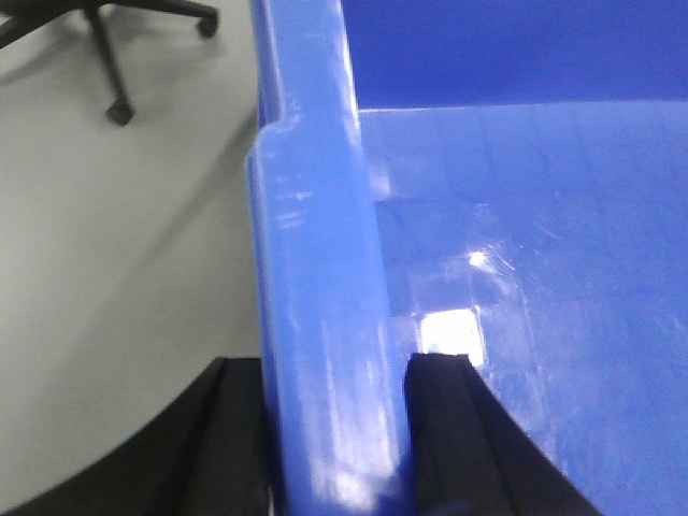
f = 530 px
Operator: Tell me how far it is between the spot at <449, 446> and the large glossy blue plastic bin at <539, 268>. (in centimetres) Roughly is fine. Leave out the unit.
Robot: 23
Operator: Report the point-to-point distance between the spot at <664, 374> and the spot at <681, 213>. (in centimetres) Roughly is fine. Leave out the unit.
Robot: 10
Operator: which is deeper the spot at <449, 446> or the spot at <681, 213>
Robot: spot at <681, 213>
